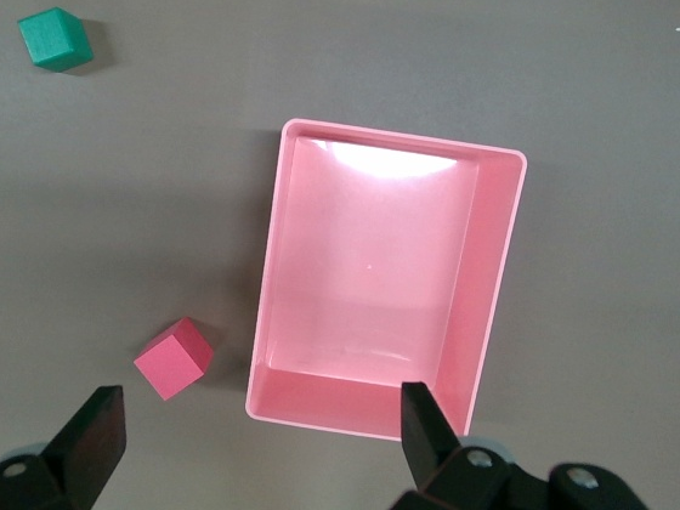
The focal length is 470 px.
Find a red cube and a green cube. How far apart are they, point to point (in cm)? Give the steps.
Red cube: pixel (174, 358), depth ≈ 53.8 cm
Green cube: pixel (54, 37), depth ≈ 49.9 cm
Difference in the image plane ≈ 37.5 cm
Depth difference = 53.8 − 49.9 = 3.9 cm
Straight-line distance = √(difference in the image plane² + depth difference²) = √(37.5² + 3.9²) = 37.7 cm
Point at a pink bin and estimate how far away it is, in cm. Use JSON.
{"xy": [487, 279], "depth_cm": 49.3}
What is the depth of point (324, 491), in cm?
62.4
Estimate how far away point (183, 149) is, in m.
0.562
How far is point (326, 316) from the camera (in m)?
0.584
